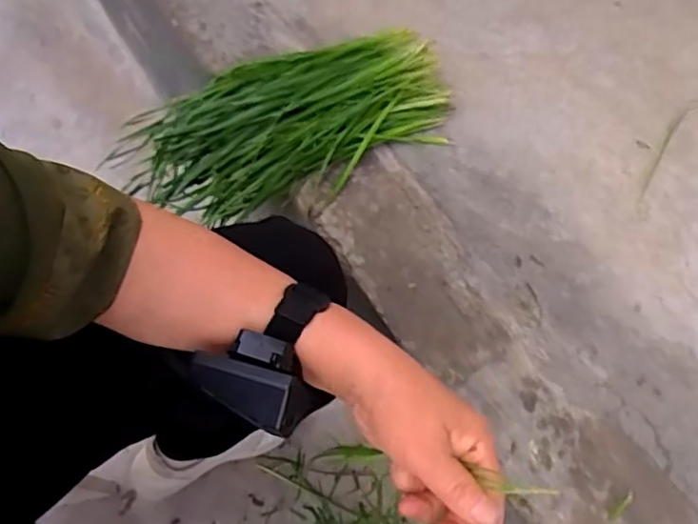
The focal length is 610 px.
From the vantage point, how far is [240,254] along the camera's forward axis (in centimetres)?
39.9

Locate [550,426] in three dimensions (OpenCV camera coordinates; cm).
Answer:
(16.6, 13.5, 50.4)

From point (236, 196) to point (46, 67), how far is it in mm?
855

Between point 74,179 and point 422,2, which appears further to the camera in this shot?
point 422,2

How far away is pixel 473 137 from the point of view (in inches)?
26.39

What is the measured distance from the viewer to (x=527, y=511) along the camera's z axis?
466mm

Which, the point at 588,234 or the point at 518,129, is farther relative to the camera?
the point at 518,129

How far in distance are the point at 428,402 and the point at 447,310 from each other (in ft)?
0.746

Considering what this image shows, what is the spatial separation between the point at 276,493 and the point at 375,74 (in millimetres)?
532

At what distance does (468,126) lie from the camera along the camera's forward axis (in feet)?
2.219

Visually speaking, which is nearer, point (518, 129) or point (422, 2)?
point (518, 129)

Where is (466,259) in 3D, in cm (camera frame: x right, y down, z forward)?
(11.1, -0.2, 58.0)

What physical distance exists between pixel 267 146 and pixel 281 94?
58 millimetres

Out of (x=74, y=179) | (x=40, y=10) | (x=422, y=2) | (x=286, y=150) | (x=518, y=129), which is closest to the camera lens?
(x=74, y=179)

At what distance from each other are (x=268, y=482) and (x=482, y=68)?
1.919 ft

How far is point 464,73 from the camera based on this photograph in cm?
72.2

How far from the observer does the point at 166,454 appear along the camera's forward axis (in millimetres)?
698

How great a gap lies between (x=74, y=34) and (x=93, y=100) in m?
0.187

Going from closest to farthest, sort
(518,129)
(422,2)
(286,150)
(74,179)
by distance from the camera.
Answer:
(74,179) → (286,150) → (518,129) → (422,2)

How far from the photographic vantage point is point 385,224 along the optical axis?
1.983 feet

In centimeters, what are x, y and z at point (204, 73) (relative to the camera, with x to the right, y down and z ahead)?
(-17.1, -22.2, 72.6)

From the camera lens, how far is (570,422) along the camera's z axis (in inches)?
20.00

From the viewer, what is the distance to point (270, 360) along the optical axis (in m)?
0.348
